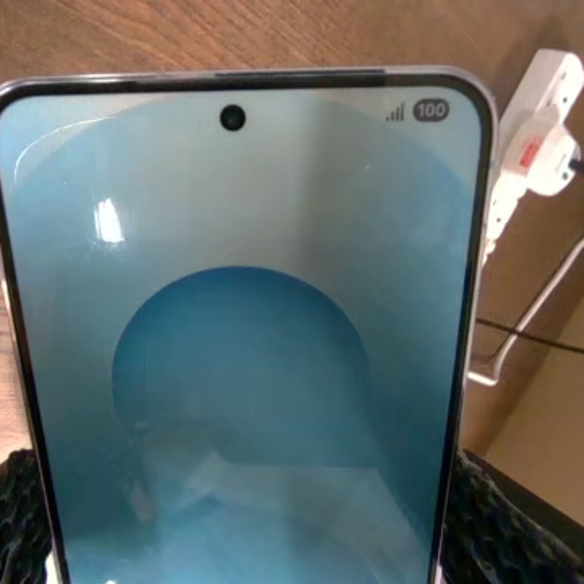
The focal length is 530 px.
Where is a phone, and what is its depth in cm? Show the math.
Position in the image: (239, 211)
Edge pixels: (13, 327), (469, 324)
Size in pixels = √((469 - 13)² + (327 - 324)²) = 456 px
Real size ≈ 7.1 cm
Distance = focal length · real size / size in pixels = 530 · 7.1 / 456 = 8.3 cm
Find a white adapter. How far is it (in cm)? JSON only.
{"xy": [537, 148], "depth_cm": 39.5}
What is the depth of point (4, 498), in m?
0.076
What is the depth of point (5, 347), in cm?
26.4
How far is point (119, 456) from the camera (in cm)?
8.8
